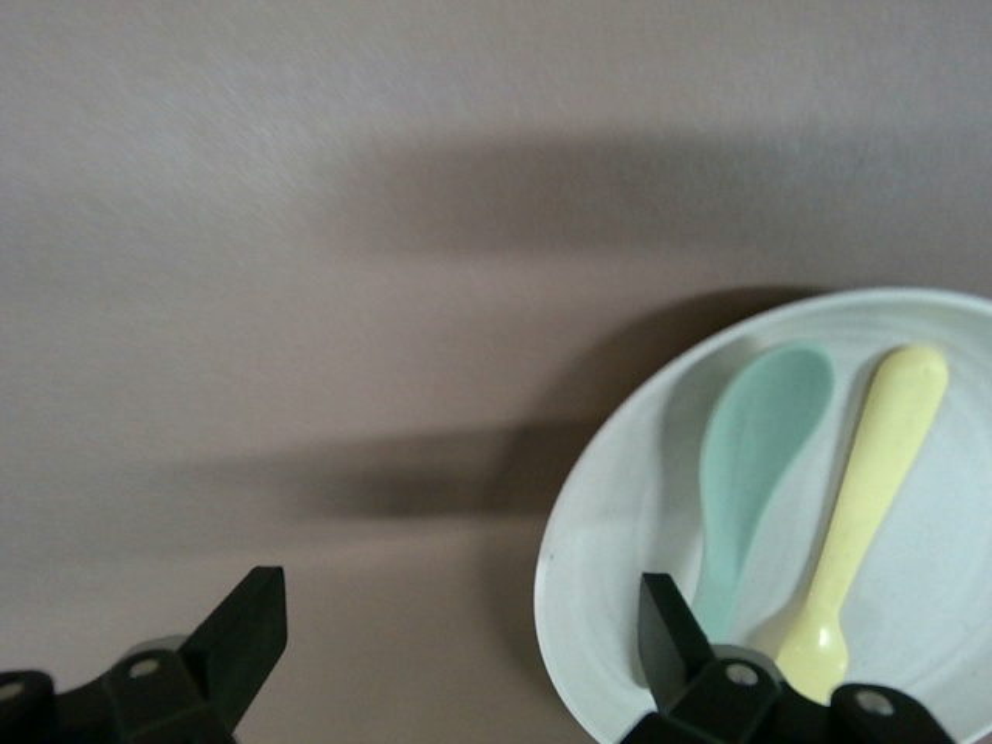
To drop the spoon located at column 907, row 388 out of the shot soonest, which way should the camera pan, right or left?
=> Left.
Does moving the spoon located at column 907, row 388 to the image centre require increasing its x-coordinate?
=> No.
